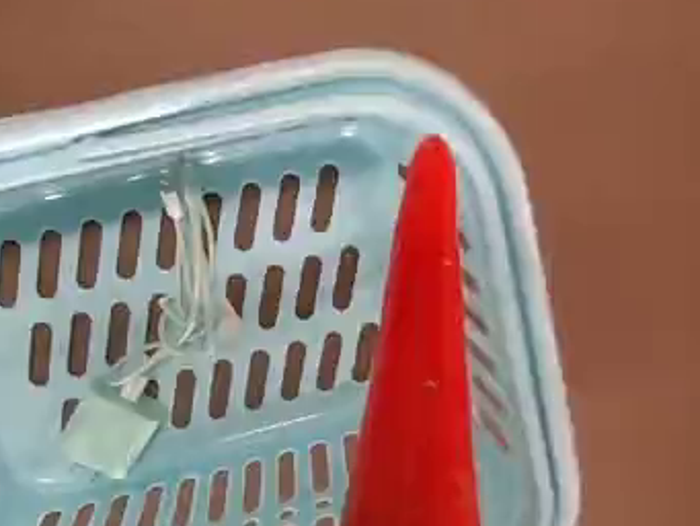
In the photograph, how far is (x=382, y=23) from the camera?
0.438 meters

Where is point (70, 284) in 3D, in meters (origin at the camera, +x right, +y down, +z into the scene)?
(-0.151, 0.013, 0.460)

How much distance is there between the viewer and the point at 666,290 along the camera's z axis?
0.478 metres

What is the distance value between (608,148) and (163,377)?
29.2cm

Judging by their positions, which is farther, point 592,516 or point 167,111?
point 592,516

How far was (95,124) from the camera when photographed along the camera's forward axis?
0.268 m

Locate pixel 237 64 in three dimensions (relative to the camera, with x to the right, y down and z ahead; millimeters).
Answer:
(-57, -103, 440)

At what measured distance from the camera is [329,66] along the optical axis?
26.6 centimetres

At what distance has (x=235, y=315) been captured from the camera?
0.469 m

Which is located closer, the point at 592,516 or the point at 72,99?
the point at 72,99

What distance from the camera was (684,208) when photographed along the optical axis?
46.8 centimetres

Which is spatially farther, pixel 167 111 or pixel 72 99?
pixel 72 99

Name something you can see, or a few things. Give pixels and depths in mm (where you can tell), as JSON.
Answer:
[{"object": "charger", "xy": [111, 428], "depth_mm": 453}, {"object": "carrot", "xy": [407, 498]}]

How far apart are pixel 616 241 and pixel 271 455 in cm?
24.3

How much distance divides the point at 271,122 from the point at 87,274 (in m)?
0.232

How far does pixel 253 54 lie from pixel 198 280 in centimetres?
12.6

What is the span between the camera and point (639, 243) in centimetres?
47.1

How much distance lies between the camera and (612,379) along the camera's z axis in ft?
1.606
